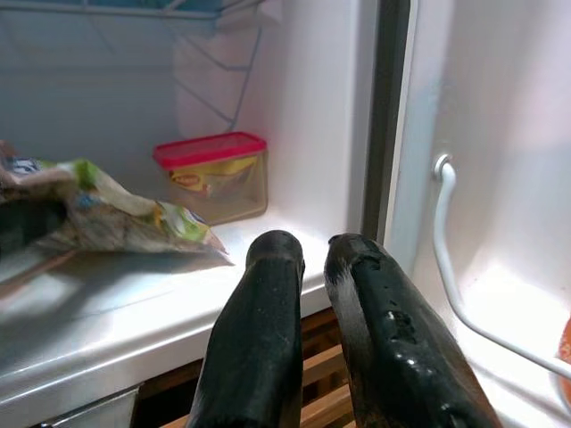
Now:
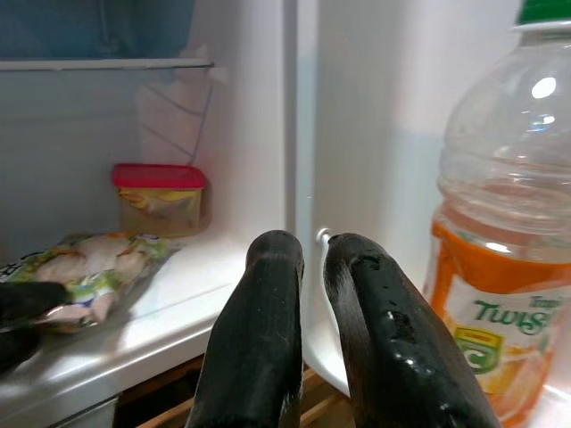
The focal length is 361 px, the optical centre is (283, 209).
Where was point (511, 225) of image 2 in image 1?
out of view
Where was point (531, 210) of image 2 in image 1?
out of view
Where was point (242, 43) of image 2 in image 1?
out of view
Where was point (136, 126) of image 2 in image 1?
[171, 88]
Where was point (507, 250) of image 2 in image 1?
out of view
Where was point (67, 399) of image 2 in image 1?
[78, 385]
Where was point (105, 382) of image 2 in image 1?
[124, 368]
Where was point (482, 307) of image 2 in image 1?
out of view
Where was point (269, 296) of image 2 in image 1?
on the gripper
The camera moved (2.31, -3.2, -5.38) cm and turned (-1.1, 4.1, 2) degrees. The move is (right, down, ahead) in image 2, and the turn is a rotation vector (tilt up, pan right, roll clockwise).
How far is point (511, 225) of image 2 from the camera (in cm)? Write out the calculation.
In image 1: out of view, so can't triangulate
Estimated depth ≈ 13.1 cm
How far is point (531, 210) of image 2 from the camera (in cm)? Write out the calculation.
In image 1: out of view, so can't triangulate
Estimated depth ≈ 13.0 cm
